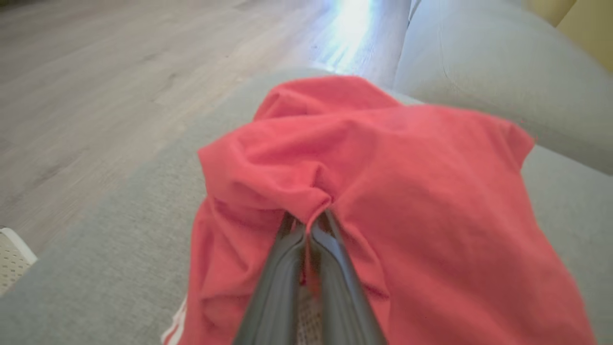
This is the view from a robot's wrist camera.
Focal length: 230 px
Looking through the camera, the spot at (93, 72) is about 795 millimeters away.
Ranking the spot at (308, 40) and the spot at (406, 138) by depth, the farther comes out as the spot at (308, 40).
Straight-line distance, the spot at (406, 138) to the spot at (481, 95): 413 millimeters.
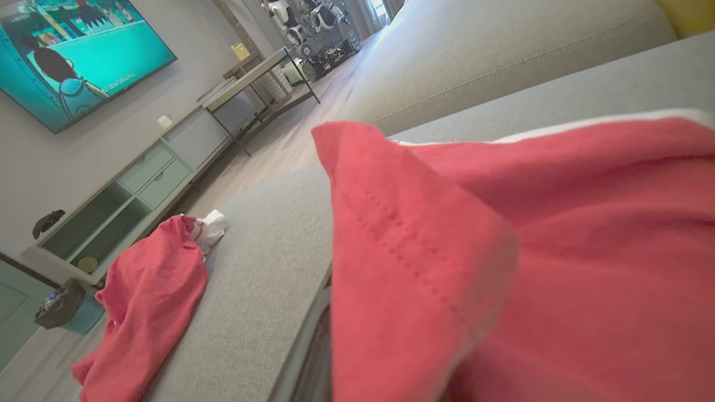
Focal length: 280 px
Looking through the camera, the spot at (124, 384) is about 237 millimeters away.
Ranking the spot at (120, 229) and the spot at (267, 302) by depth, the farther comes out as the spot at (120, 229).
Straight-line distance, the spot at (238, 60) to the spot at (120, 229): 2238 millimeters.
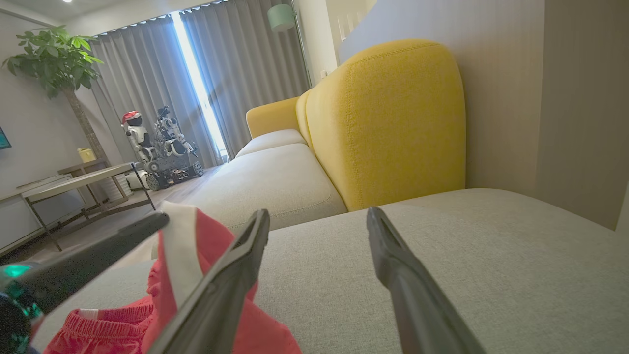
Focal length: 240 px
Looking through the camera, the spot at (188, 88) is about 3375 millimeters away.
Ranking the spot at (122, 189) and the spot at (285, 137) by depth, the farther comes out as the spot at (122, 189).
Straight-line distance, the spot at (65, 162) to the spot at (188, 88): 1715 millimeters.
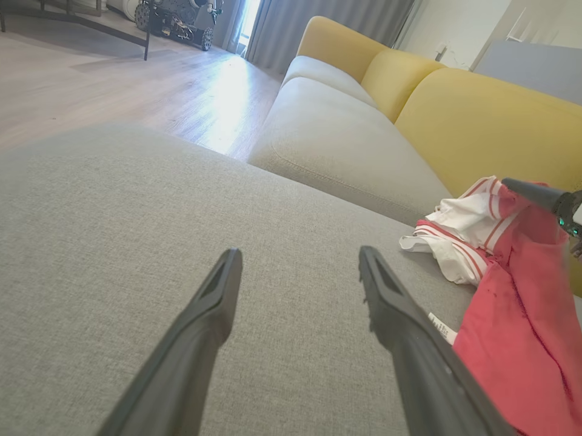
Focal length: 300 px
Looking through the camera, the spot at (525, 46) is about 1277 millimeters away.
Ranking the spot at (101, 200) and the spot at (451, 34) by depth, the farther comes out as the spot at (451, 34).
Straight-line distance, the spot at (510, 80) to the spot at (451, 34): 923 millimeters.
